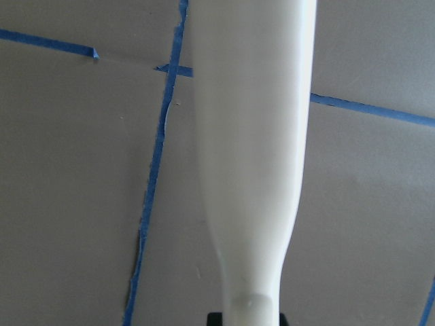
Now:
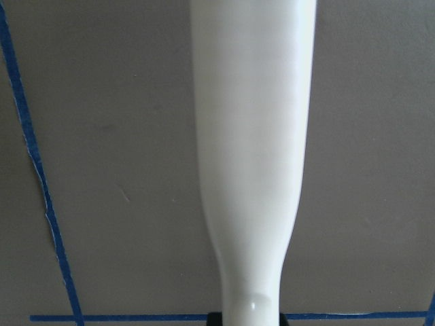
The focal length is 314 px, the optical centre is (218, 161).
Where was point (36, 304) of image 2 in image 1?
out of view
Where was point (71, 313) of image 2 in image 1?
out of view
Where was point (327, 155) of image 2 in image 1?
[344, 265]
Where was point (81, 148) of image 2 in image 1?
[180, 233]
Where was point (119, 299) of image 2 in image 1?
out of view
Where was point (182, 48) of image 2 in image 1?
hidden
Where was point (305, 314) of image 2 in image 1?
out of view
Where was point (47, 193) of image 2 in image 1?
[139, 262]
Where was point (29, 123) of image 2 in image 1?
[149, 210]
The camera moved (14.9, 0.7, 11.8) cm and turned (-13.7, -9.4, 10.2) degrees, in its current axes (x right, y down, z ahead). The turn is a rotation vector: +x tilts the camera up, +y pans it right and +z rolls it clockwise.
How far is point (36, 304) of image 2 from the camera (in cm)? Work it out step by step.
Same point in image 1: out of view, so can't triangulate
Estimated depth ≈ 35.9 cm
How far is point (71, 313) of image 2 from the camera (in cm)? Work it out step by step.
Same point in image 1: out of view, so can't triangulate
Estimated depth ≈ 36.3 cm
